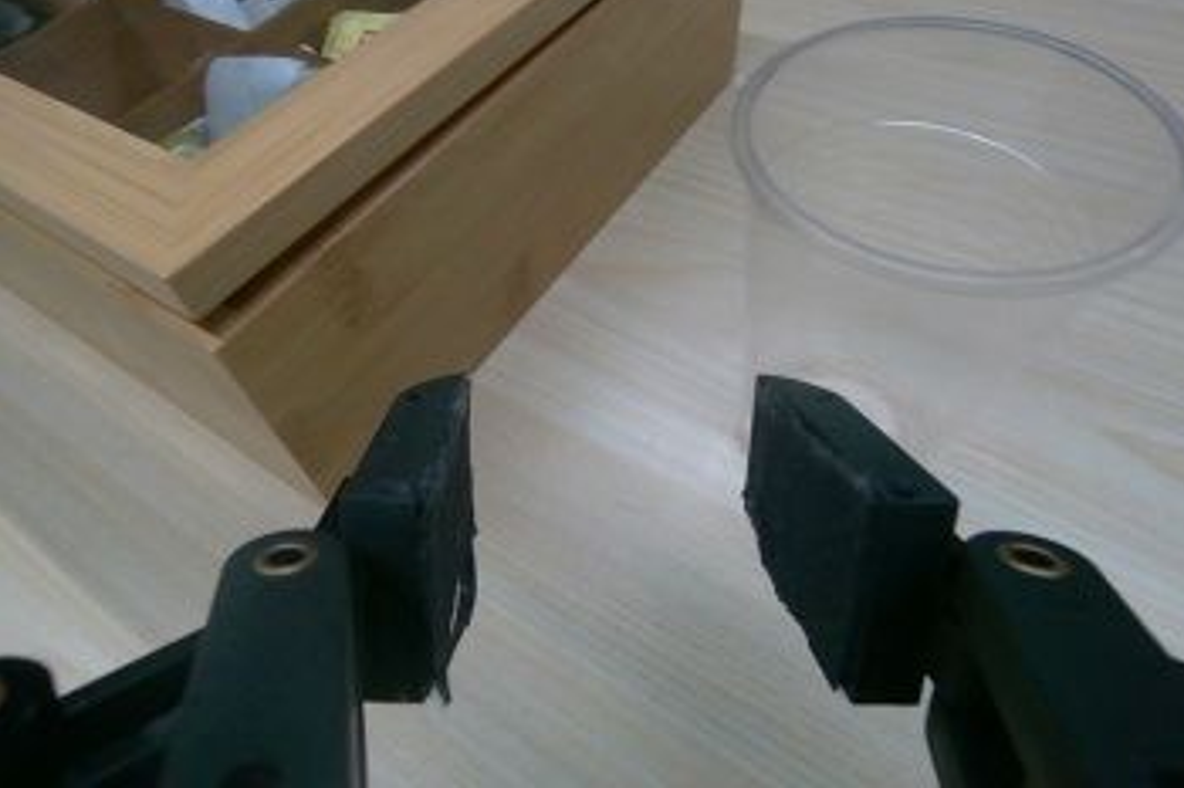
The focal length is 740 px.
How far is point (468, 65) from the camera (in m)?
0.161
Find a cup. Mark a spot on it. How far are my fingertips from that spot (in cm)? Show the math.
Where the fingertips would meet: at (604, 424), depth ≈ 11.2 cm
Cup: at (969, 167), depth ≈ 14.4 cm
Forward = object depth − fingertip depth = 14.4 − 11.2 = 3.2 cm
Right of the fingertips ≈ 7.5 cm
Down from the fingertips ≈ -4.9 cm
Straight-line distance = √(forward² + right² + down²) = √(3.2² + 7.5² + (-4.9)²) = 9.5 cm
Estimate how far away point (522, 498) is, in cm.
19.5
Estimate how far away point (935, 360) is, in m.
0.124
